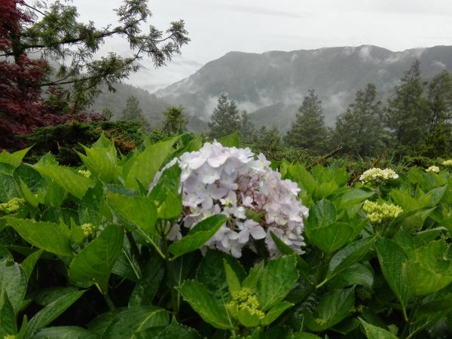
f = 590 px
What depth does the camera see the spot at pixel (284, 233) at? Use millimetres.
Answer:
roughly 921 mm
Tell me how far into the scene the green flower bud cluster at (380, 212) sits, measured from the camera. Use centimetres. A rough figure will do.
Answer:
roughly 108 cm
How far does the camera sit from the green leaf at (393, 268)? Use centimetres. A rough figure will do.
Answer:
roughly 88 cm
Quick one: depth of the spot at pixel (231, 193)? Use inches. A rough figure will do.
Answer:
roughly 35 in
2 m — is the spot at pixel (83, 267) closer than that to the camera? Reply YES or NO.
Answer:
YES
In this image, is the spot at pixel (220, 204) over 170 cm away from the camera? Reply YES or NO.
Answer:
NO
